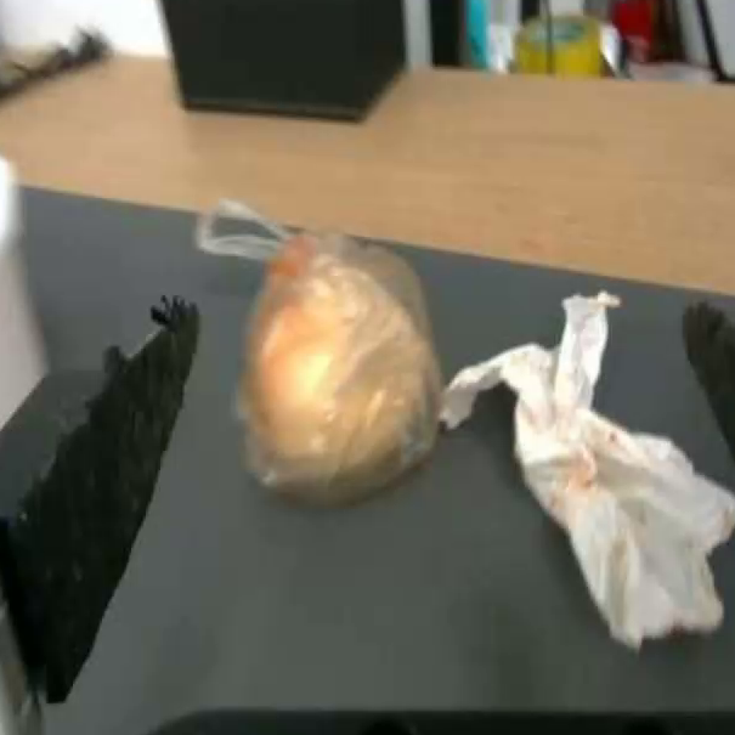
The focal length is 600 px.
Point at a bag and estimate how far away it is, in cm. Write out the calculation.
Location: (343, 383)
Opposite edges: (244, 360), (426, 317)
Size in pixels = sqrt((426 - 244)**2 + (360 - 317)**2) = 187 px
Actual size ~ 8.1 cm
Depth = focal length * actual size / size in pixels = 600 * 8.1 / 187 = 26.0 cm
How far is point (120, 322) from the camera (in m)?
0.359
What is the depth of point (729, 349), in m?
0.112
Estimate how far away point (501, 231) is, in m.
0.390
